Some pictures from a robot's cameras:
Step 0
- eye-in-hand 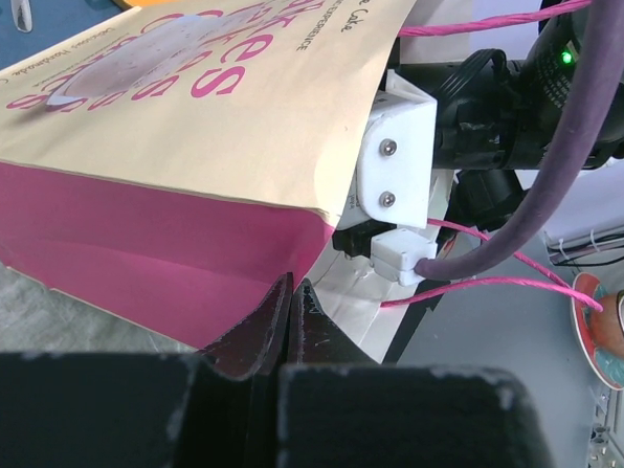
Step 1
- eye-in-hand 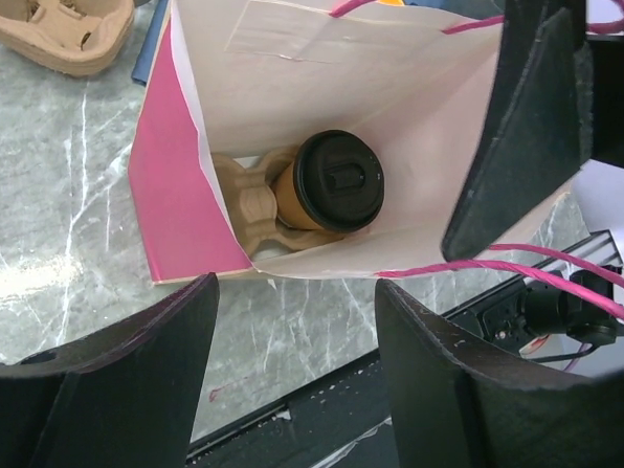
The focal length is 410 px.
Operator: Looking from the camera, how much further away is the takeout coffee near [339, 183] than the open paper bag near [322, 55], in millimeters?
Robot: 88 mm
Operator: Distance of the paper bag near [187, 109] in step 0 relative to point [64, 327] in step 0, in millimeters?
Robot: 228 mm
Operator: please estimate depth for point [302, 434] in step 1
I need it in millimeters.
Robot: 407 mm
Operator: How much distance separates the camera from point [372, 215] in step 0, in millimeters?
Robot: 151 mm
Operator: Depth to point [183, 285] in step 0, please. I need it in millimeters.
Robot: 191 mm
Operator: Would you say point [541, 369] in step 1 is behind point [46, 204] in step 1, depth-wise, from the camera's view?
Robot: no
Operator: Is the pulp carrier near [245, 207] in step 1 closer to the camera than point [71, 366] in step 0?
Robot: no
